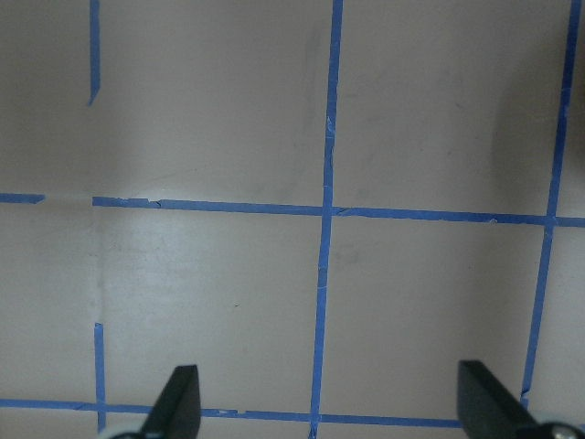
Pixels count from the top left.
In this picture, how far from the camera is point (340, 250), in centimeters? 45.6cm
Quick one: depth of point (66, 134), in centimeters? 44.2cm
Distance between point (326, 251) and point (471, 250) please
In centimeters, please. 15.4cm
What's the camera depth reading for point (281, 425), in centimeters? 48.7cm
